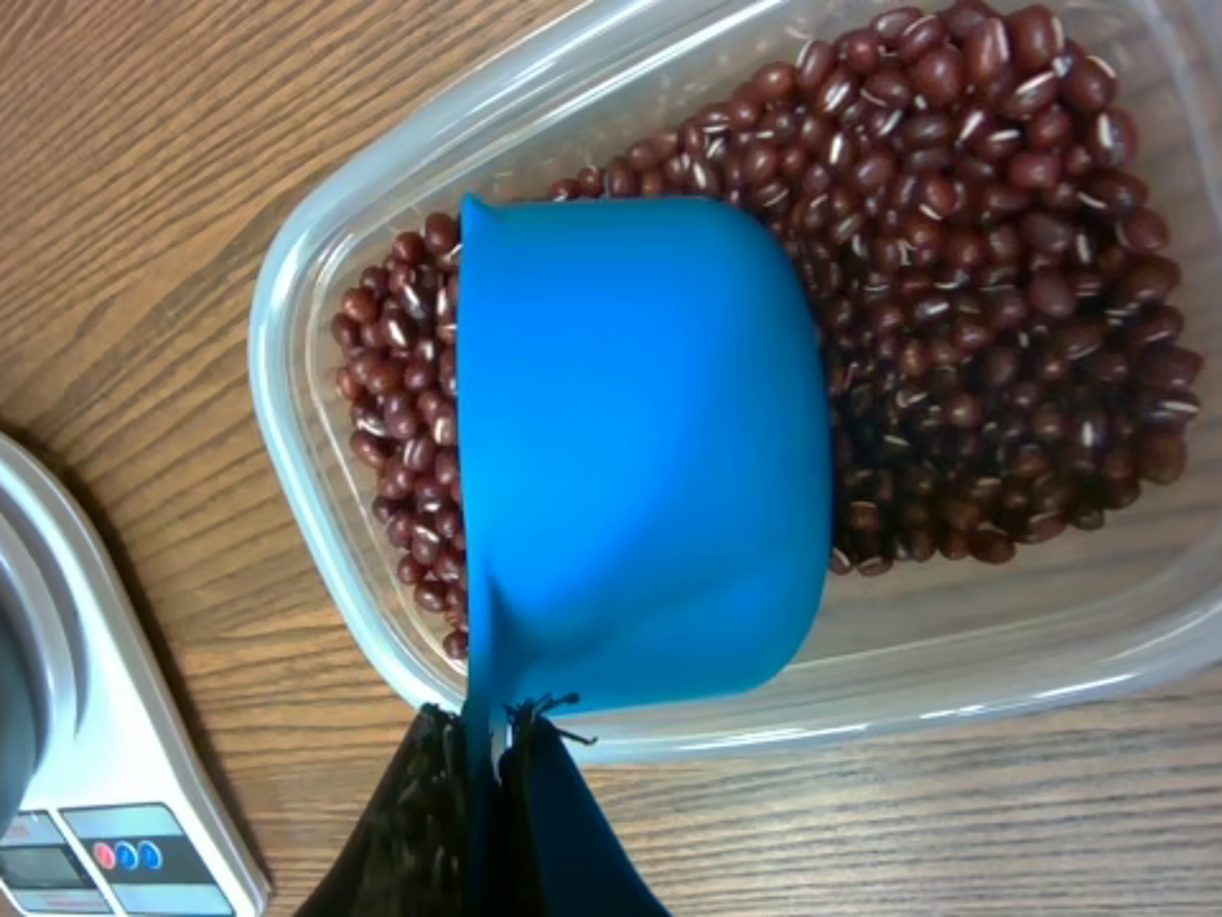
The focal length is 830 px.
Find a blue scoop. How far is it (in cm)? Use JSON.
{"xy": [640, 378], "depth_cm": 10.2}
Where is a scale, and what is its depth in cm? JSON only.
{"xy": [123, 844], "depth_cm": 31.3}
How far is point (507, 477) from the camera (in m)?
0.10
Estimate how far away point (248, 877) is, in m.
0.30
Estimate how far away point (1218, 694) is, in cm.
17.0
